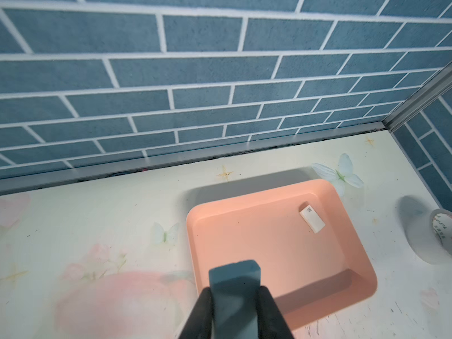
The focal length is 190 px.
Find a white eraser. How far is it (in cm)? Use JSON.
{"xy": [312, 219], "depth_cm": 34.7}
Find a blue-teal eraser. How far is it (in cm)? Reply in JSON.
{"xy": [234, 273], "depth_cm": 8.5}
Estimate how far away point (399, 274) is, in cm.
34.6
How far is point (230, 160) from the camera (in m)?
0.378
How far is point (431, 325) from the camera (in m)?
0.320
